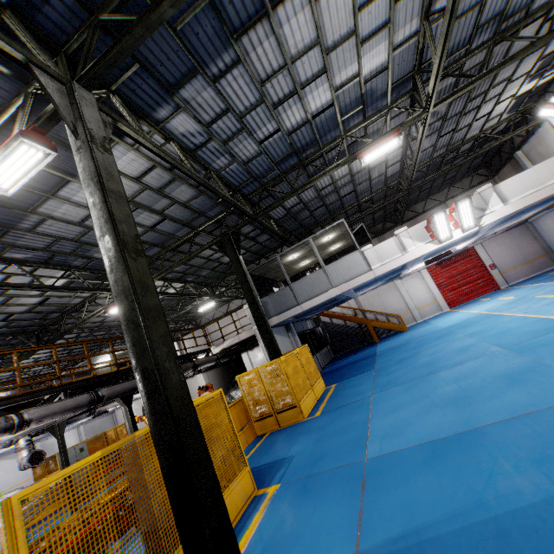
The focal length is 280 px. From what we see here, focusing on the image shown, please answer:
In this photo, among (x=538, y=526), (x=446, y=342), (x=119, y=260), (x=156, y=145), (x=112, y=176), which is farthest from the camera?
(x=446, y=342)

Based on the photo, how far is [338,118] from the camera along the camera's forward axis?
1002 cm

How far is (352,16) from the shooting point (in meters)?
6.92

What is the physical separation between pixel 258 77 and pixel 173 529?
381 inches

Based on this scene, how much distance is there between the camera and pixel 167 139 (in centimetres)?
781

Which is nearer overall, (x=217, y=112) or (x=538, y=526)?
(x=538, y=526)

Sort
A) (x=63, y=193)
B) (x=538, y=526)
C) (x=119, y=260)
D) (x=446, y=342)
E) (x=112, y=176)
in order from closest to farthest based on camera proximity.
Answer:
(x=538, y=526) < (x=119, y=260) < (x=112, y=176) < (x=63, y=193) < (x=446, y=342)

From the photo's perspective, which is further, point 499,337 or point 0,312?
point 0,312

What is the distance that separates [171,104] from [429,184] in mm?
20161

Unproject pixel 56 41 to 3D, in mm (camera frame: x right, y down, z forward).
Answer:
(-4067, -4354, 5113)

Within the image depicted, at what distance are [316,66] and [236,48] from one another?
2.53 metres

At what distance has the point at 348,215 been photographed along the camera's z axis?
20.1m

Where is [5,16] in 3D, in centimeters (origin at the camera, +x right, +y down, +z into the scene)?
(-433, -415, 442)

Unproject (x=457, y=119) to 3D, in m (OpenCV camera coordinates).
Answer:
(8.95, -7.79, 13.73)

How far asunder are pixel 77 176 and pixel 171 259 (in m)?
7.40

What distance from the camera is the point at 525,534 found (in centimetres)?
267

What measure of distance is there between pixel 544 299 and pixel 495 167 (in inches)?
571

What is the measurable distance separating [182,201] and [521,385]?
37.2 feet

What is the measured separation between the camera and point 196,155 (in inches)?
355

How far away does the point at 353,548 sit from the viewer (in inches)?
133

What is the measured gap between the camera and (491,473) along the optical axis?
3607 mm

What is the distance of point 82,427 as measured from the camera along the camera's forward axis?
97.7ft

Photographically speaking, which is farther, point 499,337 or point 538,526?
point 499,337
